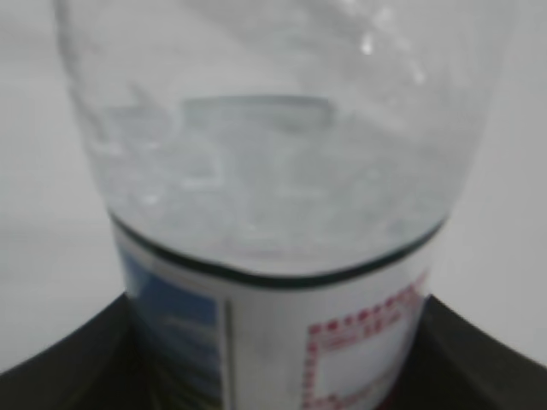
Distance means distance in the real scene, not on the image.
The direct distance between the spot at (x=39, y=140) and the spot at (x=84, y=251) works out to 0.138 metres.
The direct distance between the spot at (x=87, y=272) and the spot at (x=29, y=67) works out to 0.261 metres.
The direct distance between the spot at (x=8, y=193) and the spot at (x=85, y=272) works out to 0.096 metres.
